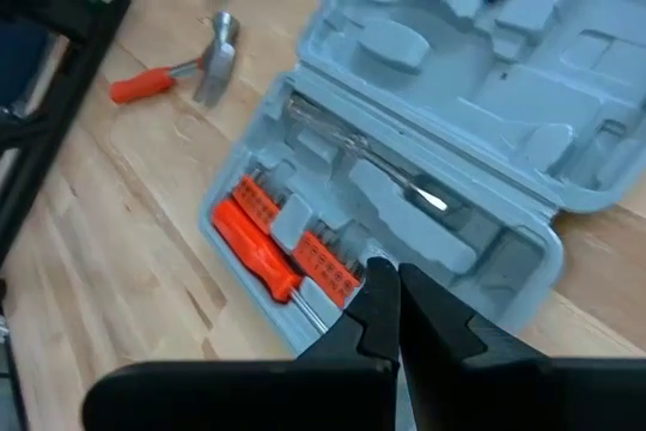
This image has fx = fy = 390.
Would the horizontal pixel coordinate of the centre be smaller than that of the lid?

yes

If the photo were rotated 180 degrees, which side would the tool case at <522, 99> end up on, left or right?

left

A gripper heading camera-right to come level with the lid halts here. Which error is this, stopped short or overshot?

stopped short

